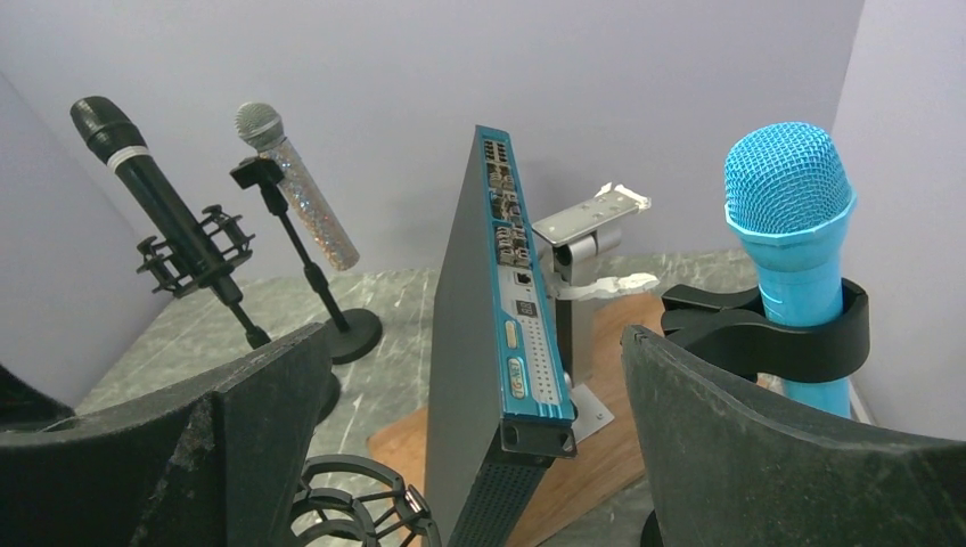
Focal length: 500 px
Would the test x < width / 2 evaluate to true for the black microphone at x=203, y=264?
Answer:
Yes.
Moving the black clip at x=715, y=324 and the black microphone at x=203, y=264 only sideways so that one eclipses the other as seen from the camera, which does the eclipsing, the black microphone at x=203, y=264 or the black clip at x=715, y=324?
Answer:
The black clip.
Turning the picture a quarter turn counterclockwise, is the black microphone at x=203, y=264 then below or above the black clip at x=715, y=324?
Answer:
Below.
